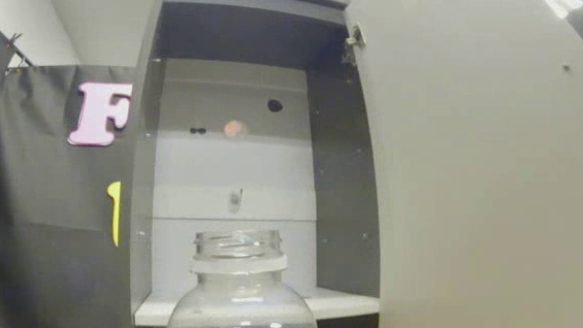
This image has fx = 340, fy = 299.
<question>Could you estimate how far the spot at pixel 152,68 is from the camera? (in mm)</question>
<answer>524 mm</answer>
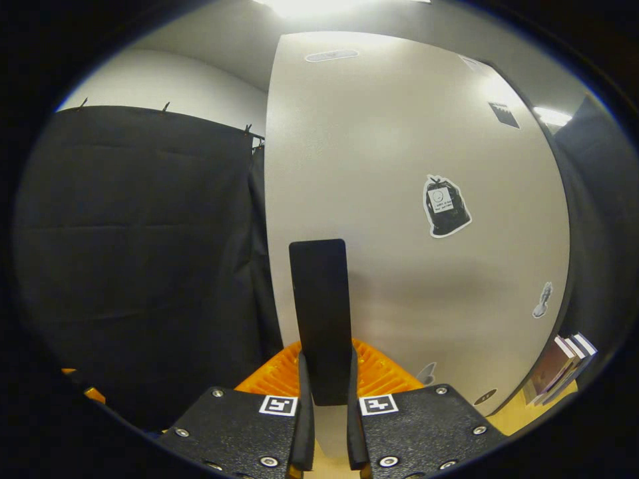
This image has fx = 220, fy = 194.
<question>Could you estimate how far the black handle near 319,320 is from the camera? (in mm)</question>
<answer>130 mm</answer>
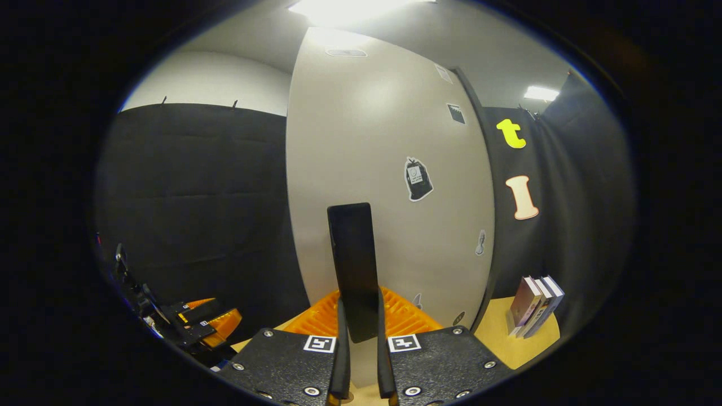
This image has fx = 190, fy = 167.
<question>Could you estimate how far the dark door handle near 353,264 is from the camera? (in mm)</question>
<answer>135 mm</answer>
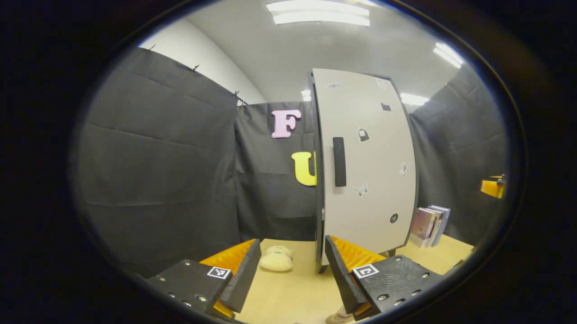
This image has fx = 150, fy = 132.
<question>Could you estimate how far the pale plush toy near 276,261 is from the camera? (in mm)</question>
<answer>509 mm</answer>
